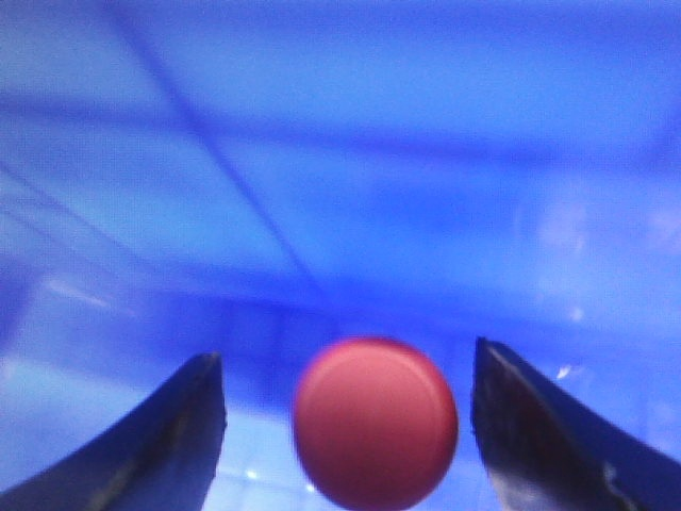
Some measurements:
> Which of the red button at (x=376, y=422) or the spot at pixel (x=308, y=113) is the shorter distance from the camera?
the spot at pixel (x=308, y=113)
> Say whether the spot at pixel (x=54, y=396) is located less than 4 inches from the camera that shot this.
no
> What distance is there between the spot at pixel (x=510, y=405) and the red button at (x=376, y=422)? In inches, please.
1.2 inches
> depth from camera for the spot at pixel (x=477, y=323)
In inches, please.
6.3 inches
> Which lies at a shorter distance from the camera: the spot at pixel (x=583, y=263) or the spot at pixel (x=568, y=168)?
the spot at pixel (x=568, y=168)
